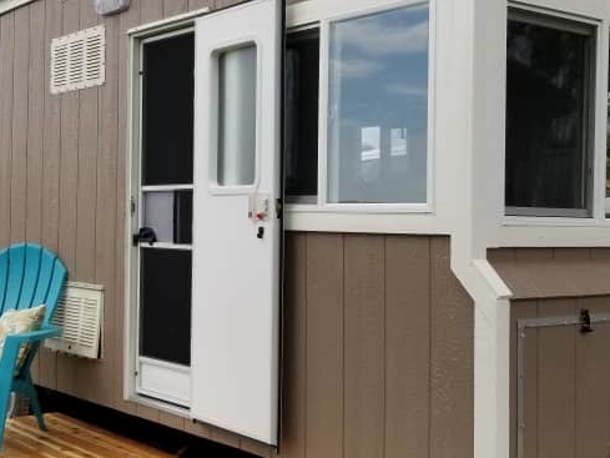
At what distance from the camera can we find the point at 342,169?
3.31m

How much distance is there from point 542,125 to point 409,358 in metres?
0.92

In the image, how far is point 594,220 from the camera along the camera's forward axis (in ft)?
10.9

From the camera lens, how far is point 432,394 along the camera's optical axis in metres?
2.95

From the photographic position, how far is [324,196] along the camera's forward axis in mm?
3346

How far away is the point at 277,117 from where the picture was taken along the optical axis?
338 centimetres

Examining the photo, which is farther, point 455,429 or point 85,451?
point 85,451

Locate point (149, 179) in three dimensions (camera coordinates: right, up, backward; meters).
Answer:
(-0.74, 0.24, -4.41)

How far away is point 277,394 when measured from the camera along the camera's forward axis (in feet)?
11.2

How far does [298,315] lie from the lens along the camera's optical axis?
11.2ft

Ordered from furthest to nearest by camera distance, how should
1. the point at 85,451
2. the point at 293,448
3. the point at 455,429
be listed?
the point at 85,451 > the point at 293,448 > the point at 455,429

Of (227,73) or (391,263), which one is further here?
(227,73)

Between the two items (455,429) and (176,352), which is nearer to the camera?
(455,429)

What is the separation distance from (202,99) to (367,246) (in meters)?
1.04

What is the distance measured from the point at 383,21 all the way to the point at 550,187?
31.7 inches

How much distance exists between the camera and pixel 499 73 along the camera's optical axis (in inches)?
116

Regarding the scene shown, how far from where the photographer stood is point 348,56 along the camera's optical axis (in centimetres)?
330

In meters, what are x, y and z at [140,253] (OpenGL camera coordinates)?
(-0.77, -0.12, -4.35)

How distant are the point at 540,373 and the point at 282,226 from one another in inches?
41.5

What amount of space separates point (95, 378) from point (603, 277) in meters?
2.51

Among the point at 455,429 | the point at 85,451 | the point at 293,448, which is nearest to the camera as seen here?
the point at 455,429

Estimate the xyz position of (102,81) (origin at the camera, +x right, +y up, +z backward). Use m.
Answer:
(-1.00, 0.72, -4.57)

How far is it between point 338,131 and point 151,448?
5.78ft
